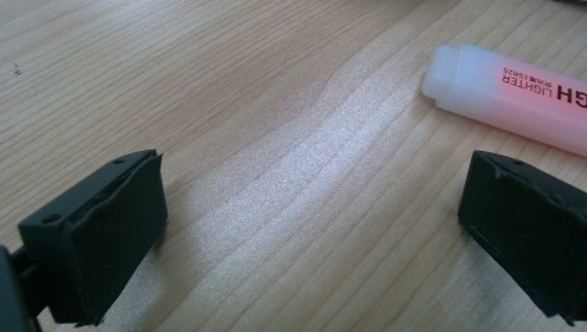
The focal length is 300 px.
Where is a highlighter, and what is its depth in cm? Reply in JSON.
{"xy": [511, 94], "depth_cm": 9.9}
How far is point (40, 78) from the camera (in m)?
0.115
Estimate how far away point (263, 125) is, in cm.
10.9
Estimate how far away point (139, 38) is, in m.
0.124
